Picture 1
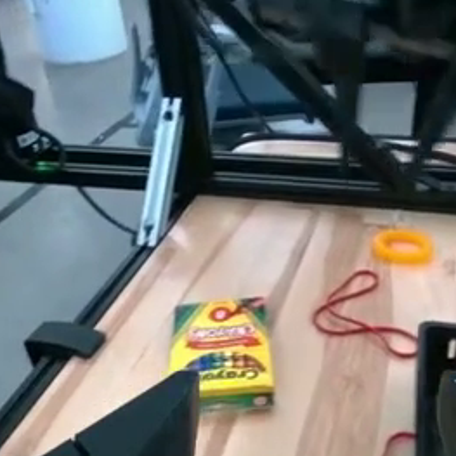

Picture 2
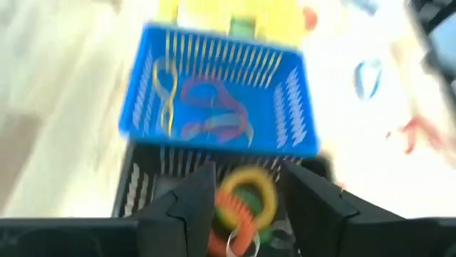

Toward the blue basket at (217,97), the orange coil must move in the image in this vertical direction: up.
